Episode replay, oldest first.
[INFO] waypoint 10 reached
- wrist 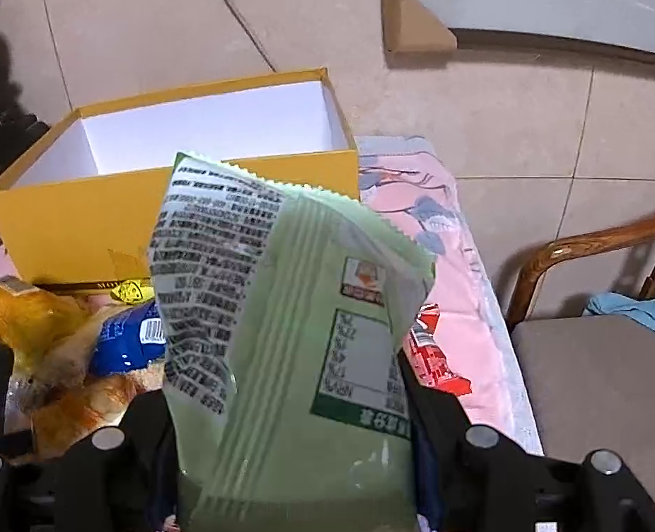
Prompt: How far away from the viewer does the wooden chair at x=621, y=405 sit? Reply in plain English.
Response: Approximately 49.8 cm.

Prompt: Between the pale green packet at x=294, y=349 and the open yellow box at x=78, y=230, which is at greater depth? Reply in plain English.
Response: The open yellow box is farther.

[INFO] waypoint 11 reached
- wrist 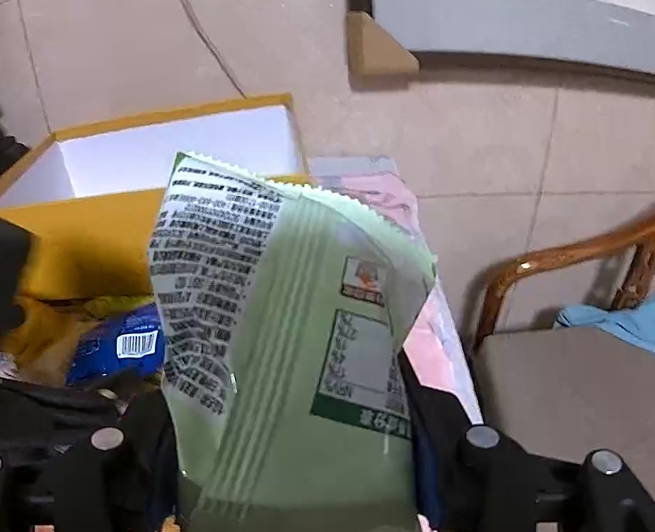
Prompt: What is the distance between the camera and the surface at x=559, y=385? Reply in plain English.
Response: 57.3 cm or so.

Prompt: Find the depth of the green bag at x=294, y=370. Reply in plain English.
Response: Approximately 8.8 cm.

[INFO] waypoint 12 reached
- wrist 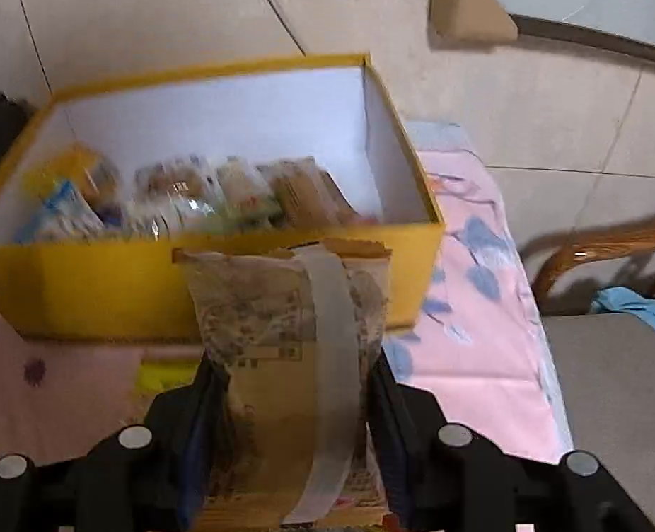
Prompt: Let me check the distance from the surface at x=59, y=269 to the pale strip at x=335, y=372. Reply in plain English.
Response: Somewhere around 21.0 cm.

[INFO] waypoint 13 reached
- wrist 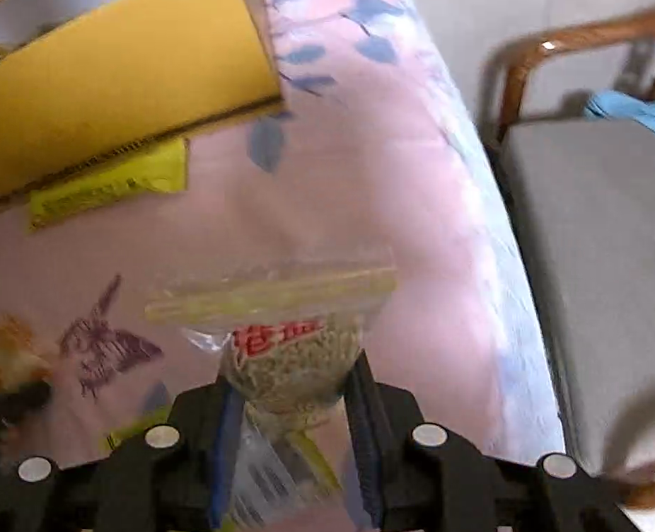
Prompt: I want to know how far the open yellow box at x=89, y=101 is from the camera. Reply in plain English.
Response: The depth is 26.2 cm.

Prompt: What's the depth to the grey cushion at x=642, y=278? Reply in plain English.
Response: Estimated at 42.9 cm.

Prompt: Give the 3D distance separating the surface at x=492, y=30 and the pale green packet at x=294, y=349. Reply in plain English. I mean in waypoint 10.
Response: Close to 53.2 cm.

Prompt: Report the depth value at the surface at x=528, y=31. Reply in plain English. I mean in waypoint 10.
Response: Roughly 45.8 cm.

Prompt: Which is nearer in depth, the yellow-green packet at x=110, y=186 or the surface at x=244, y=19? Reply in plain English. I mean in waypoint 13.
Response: The surface at x=244, y=19.

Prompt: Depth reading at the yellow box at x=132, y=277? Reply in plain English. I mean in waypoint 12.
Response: Close to 24.1 cm.

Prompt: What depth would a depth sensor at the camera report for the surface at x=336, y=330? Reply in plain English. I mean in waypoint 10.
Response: The depth is 9.4 cm.

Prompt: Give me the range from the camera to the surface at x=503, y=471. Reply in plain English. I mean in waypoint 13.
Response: I'd estimate 7.1 cm.

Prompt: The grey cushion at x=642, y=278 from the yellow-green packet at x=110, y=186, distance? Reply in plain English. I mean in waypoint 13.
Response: I'd say 56.9 cm.

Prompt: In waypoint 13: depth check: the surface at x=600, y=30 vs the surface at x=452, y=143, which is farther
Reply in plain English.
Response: The surface at x=600, y=30 is further away.

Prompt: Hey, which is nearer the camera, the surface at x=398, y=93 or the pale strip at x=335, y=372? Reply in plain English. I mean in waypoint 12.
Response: It's the pale strip at x=335, y=372.

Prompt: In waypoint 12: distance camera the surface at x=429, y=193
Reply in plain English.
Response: Approximately 24.7 cm.

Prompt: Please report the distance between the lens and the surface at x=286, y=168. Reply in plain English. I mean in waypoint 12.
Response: Estimated at 41.4 cm.

